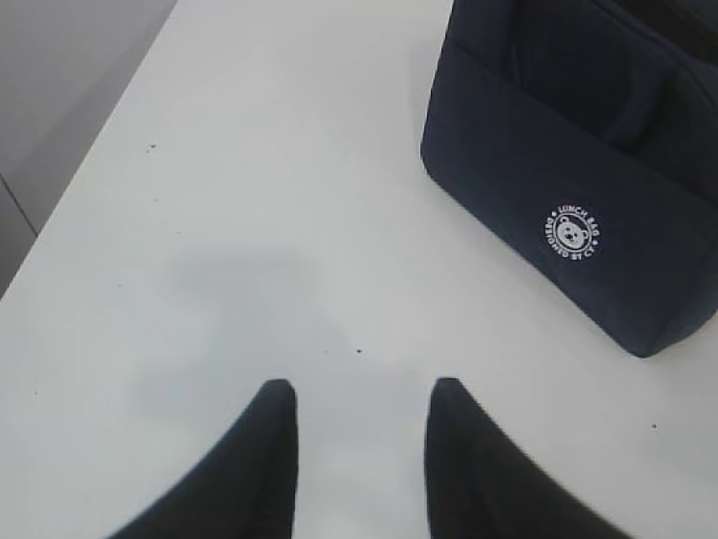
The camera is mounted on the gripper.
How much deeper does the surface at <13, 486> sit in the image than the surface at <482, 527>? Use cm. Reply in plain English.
With the surface at <482, 527> set to zero depth, the surface at <13, 486> sits at 25.1 centimeters.
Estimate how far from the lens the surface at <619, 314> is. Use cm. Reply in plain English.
The distance between the camera and the surface at <619, 314> comes out to 36.3 centimeters.
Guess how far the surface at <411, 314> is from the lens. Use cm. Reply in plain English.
Seen from the camera, the surface at <411, 314> lies at a depth of 39.3 centimeters.
